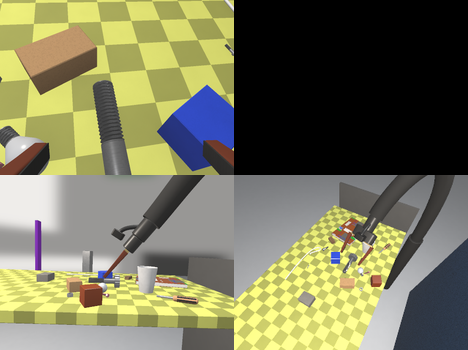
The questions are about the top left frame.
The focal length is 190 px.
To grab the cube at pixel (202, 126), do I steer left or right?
right
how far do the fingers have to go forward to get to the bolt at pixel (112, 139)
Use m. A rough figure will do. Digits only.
0.02
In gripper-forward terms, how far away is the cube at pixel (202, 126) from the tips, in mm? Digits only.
23
